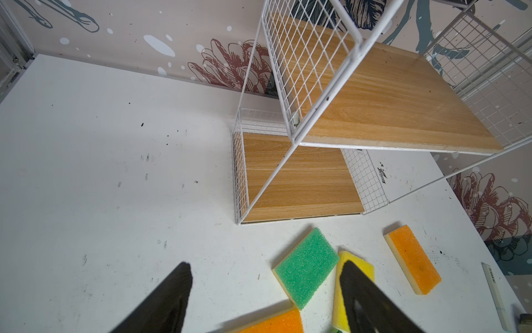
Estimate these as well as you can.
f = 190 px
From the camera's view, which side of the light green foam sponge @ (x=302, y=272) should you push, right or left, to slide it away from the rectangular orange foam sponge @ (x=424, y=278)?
right

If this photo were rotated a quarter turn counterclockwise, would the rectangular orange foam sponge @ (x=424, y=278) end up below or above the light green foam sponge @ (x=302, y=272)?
above

